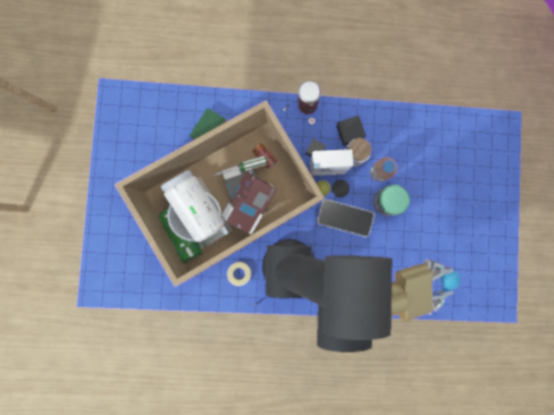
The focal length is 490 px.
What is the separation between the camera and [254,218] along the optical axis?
44.60 inches

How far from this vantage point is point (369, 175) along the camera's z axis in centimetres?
127.4

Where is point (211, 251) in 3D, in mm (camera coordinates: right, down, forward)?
(-162, 109, 1275)

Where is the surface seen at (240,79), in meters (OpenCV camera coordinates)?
(-0.141, -0.497, 1.912)

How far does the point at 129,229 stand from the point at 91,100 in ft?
2.790

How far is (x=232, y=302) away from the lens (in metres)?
1.272

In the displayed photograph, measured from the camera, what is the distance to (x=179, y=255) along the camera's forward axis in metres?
1.191

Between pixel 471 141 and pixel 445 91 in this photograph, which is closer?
pixel 471 141

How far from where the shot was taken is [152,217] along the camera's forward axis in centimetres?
121.7

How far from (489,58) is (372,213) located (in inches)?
42.51

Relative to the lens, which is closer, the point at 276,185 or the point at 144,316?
the point at 276,185

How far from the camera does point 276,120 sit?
111.5cm

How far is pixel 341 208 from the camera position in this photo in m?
1.265

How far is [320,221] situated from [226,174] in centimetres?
26.8

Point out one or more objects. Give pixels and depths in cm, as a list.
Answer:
- box (249, 202): 112.0 cm
- can (391, 200): 116.1 cm
- sponge (207, 124): 126.1 cm

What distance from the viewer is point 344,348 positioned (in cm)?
85.8

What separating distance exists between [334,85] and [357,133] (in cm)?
74.0
